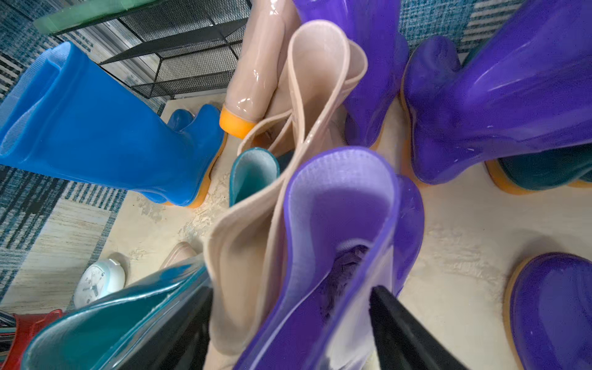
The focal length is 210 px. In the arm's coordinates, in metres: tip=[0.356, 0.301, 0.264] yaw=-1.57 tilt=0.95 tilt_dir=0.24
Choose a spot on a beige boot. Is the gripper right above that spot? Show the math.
Beige boot: pixel (327, 63)
Going straight down, the gripper lands at: (347, 295)
Gap right in the image ≈ 0.026 m (measured in the arm's xy plane; from this camera angle, the point appears left of the landing spot)
Gap up in the image ≈ 0.127 m
Image right, in the arm's axes = (cos(yaw), sin(yaw)) = (cos(-1.57), sin(-1.57)) = (0.001, -1.000)
Image up, in the arm's axes = (-sin(yaw), cos(yaw)) = (1.000, 0.001)
Move = gap right × image right + gap up × image up = 0.026 × (0.001, -1.000) + 0.127 × (1.000, 0.001) = (0.127, -0.026) m
Target = tip + move = (0.356, 0.301) + (0.127, -0.026) = (0.483, 0.275) m
Distance to move = √(0.127² + (-0.026)²) = 0.130 m
Lined up (within 0.02 m)? 0.130 ≥ 0.02, so no
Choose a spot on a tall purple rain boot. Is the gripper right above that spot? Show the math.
Tall purple rain boot: pixel (510, 105)
Going straight down, the gripper lands at: (347, 295)
Gap right in the image ≈ 0.162 m
Gap up in the image ≈ 0.133 m
Image right, in the arm's axes = (cos(yaw), sin(yaw)) = (cos(-1.57), sin(-1.57)) = (0.001, -1.000)
Image up, in the arm's axes = (-sin(yaw), cos(yaw)) = (1.000, 0.001)
Move = gap right × image right + gap up × image up = 0.162 × (0.001, -1.000) + 0.133 × (1.000, 0.001) = (0.133, -0.162) m
Target = tip + move = (0.356, 0.301) + (0.133, -0.162) = (0.489, 0.139) m
Distance to move = √(0.133² + (-0.162)²) = 0.210 m
Lined up (within 0.02 m)? 0.210 ≥ 0.02, so no
